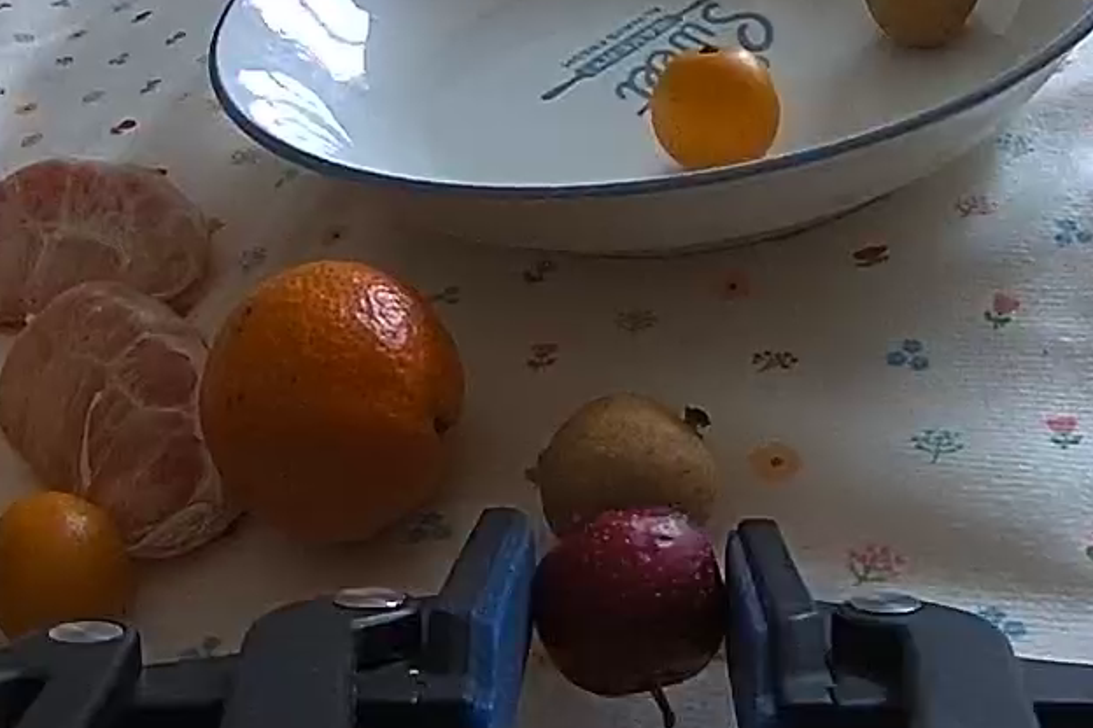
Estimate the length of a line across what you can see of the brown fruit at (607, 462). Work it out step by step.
Real size ≈ 2.7 cm
Opposite edges: (531, 470), (712, 452)
Size in pixels = √((712 - 531)² + (470 - 452)²) = 182 px
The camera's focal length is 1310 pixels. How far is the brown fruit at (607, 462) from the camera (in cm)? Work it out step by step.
Distance = focal length · real size / size in pixels = 1310 · 2.7 / 182 = 19.4 cm
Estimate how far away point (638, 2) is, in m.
0.329
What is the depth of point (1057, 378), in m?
0.203
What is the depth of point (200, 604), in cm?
19.6
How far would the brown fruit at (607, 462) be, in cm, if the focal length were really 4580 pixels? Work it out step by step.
Distance = focal length · real size / size in pixels = 4580 · 2.7 / 182 = 67.9 cm
